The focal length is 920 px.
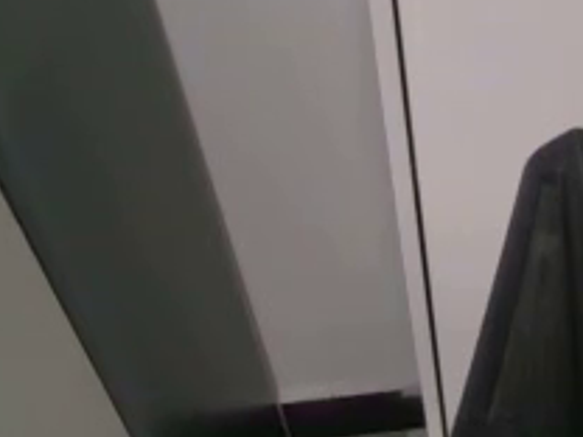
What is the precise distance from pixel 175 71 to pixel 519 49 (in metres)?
0.370

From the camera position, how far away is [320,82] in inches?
27.52

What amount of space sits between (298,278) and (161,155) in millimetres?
239

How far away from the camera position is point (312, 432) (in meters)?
0.992

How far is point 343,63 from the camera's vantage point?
686 mm

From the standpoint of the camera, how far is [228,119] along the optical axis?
2.387ft

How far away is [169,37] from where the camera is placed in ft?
2.240

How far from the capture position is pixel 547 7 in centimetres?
35.4

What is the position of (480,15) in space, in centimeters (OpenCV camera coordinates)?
(7.6, -8.1, 35.9)

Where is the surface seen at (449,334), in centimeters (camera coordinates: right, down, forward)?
(8.7, 6.4, 49.7)

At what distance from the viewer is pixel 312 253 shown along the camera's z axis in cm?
81.9

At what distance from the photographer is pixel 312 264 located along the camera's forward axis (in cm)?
83.0

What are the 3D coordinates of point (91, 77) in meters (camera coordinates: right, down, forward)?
(-0.102, -0.076, 0.528)

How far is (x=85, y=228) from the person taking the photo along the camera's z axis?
19.87 inches
